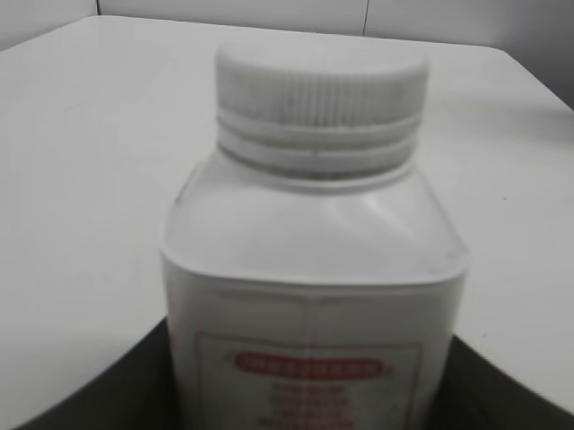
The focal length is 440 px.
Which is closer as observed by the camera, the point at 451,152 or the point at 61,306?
the point at 61,306

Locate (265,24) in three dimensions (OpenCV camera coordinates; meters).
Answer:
(-0.031, -0.251, 0.633)

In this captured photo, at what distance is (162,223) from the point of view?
0.238 metres

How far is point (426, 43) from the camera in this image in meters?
0.612

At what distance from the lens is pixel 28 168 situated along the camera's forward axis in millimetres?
277

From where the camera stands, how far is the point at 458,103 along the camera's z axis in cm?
42.4

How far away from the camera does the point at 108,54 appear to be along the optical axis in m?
0.488

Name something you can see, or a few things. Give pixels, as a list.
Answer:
- bottle [313, 296]

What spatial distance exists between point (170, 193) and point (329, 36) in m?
0.437

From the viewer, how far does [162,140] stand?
32.2 cm

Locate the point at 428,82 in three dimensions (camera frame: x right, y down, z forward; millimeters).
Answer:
(150, -125, 471)

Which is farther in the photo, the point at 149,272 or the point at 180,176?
the point at 180,176

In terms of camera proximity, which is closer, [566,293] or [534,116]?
[566,293]

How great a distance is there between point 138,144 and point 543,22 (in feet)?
1.823

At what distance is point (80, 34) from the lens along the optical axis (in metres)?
0.547

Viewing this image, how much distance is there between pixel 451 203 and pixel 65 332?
0.714ft

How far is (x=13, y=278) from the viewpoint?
0.199 meters

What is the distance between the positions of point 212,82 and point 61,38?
0.754 ft
